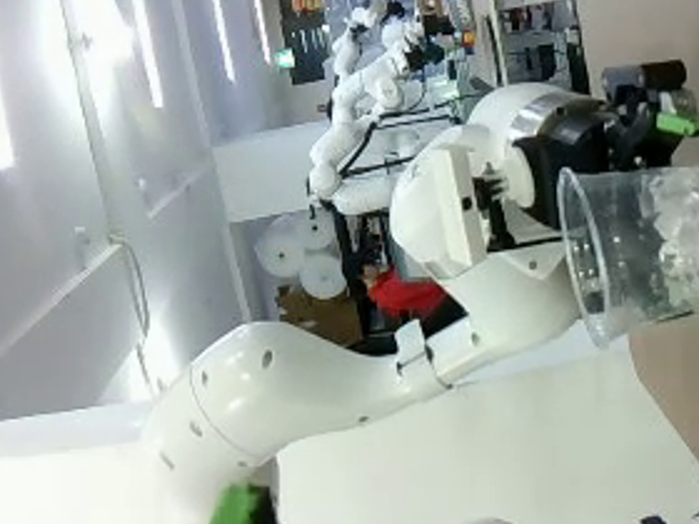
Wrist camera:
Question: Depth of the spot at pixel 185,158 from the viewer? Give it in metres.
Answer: 5.332 metres

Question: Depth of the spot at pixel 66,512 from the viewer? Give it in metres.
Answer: 2.096 metres

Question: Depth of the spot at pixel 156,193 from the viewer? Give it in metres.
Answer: 4.737 metres

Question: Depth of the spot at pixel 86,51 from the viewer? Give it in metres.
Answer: 4.033 metres

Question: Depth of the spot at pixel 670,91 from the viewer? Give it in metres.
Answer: 0.475 metres

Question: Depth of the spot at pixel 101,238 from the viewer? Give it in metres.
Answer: 3.993 metres

